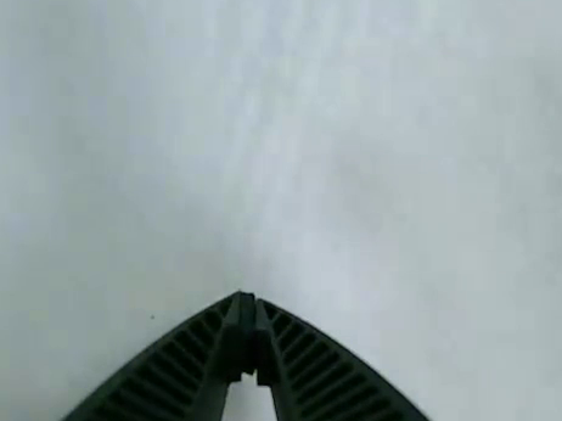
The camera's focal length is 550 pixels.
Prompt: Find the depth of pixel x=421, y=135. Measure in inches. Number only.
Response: 5.7

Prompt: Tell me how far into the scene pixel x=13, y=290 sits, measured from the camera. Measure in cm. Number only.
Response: 16.2

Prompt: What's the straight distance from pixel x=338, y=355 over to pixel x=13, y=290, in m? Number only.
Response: 0.107

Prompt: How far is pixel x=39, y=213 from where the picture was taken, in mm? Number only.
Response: 164

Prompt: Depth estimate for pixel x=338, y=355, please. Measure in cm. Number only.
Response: 10.5

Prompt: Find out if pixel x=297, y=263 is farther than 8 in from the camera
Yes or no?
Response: no

